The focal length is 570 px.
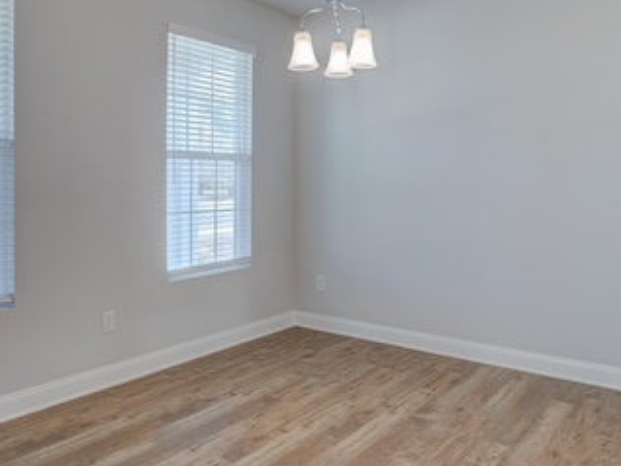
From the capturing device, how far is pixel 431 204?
4421mm

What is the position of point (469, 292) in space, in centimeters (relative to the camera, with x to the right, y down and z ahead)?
(113, 42, 431)

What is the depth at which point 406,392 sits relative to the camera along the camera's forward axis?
367cm

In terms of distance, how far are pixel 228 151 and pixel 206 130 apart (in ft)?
0.94

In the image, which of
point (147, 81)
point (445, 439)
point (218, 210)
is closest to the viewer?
point (445, 439)

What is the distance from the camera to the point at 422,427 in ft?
10.4

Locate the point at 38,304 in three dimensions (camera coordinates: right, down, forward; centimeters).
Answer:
(-154, 40, 316)

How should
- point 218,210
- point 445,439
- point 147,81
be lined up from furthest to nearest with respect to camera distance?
point 218,210, point 147,81, point 445,439

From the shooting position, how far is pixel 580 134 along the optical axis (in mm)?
3809

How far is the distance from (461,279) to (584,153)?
120 centimetres

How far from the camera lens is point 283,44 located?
487cm

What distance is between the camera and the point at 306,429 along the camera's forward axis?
10.1ft

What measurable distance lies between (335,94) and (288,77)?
0.48m

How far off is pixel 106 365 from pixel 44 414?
493 millimetres

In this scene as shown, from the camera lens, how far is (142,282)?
3.78 metres

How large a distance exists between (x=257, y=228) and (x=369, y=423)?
205 centimetres

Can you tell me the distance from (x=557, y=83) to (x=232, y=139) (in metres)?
2.34

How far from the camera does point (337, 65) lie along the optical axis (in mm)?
2663

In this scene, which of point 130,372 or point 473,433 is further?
point 130,372

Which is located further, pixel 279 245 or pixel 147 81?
pixel 279 245

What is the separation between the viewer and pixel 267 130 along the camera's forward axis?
4.80 meters

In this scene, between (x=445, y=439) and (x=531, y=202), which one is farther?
(x=531, y=202)

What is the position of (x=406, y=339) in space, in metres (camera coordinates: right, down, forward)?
(0.73, 0.82, 4.62)
